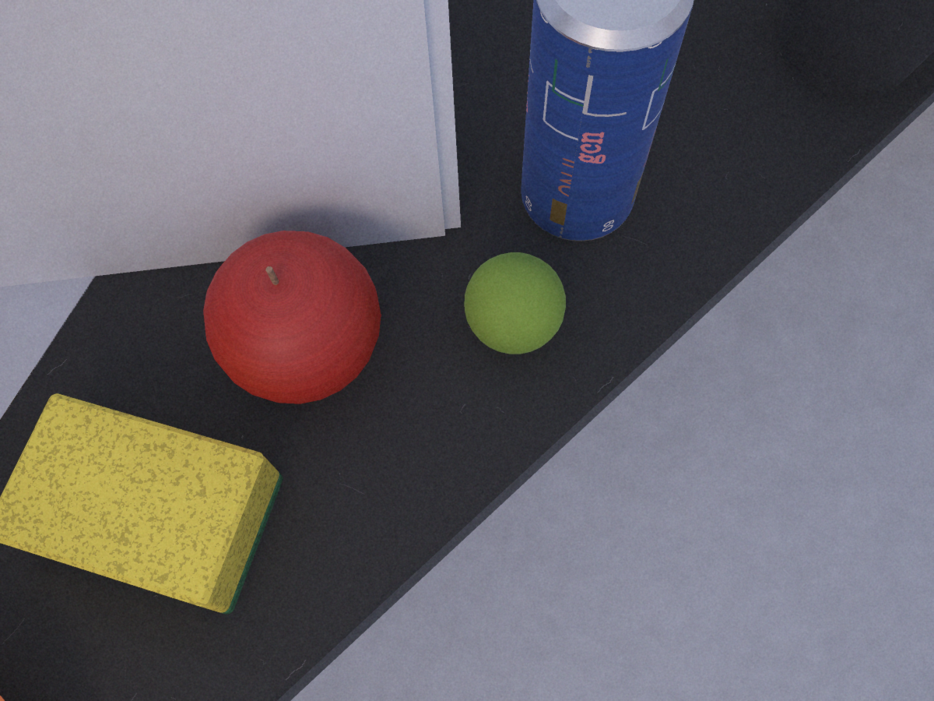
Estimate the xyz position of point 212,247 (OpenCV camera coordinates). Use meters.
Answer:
(-0.114, -0.046, 0.385)

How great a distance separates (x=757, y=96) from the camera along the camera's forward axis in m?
0.426

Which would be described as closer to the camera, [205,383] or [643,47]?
[643,47]

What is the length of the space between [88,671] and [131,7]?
0.243 metres

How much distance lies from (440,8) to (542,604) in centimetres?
84.3

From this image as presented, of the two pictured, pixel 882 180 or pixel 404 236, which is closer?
pixel 404 236

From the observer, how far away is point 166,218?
359 millimetres

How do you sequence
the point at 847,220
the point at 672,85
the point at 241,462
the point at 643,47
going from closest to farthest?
the point at 643,47
the point at 241,462
the point at 672,85
the point at 847,220

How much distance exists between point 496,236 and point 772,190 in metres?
0.132

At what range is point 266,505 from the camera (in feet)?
1.135

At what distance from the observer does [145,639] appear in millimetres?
337

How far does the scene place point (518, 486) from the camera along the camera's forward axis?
0.379m

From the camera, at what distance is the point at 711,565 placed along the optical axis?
3.342ft

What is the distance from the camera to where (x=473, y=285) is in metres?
0.353

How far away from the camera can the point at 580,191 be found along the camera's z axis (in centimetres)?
35.5

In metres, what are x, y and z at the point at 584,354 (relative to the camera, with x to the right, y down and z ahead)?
(0.052, 0.002, 0.377)

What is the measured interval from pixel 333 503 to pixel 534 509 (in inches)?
28.25

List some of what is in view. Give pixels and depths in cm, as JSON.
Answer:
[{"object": "sponge", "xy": [139, 502], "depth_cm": 32.1}]
